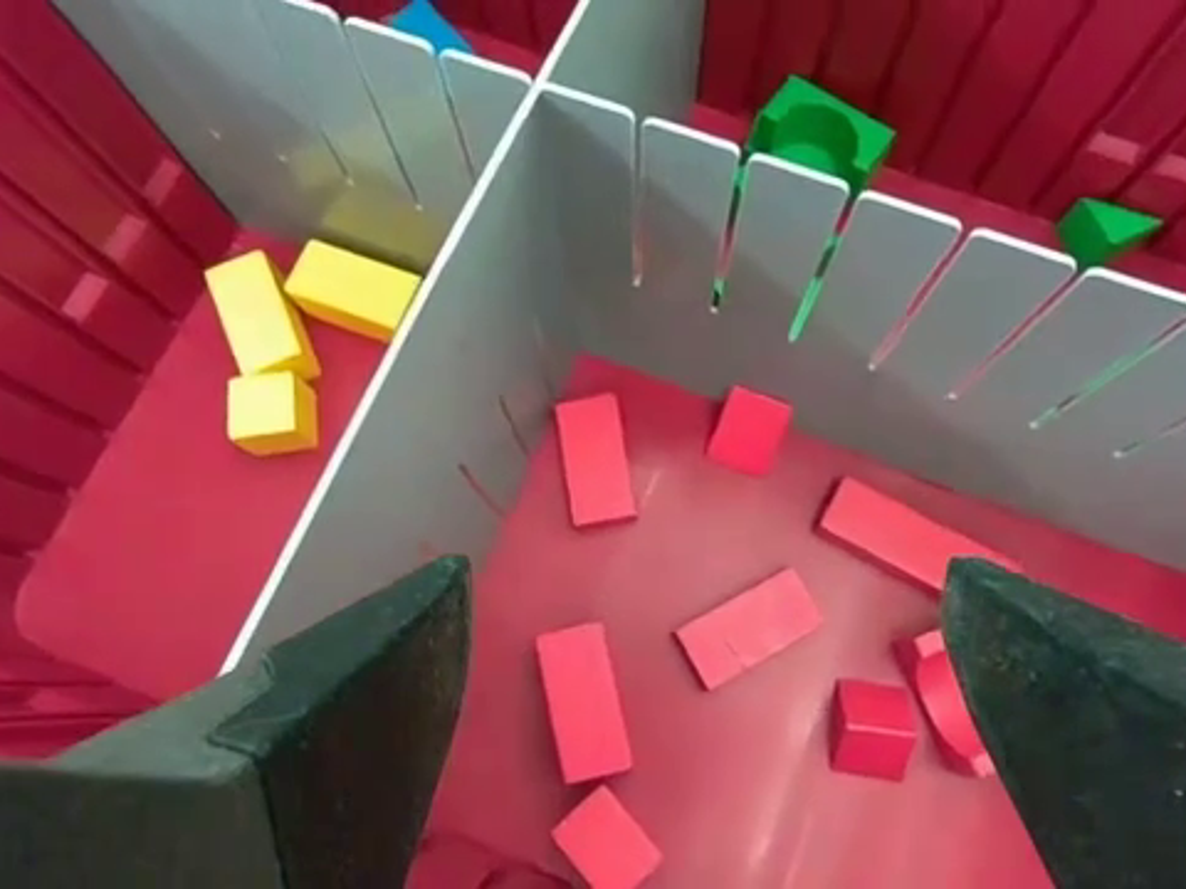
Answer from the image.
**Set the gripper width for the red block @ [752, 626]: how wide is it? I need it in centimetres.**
3.0 cm

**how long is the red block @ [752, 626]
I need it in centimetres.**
Best guess, 6.2 cm.

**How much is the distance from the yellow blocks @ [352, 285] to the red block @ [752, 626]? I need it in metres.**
Best guess: 0.249 m.

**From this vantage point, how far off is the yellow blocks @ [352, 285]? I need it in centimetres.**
Roughly 38.8 cm from the viewpoint.

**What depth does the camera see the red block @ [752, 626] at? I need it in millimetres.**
Roughly 355 mm from the viewpoint.

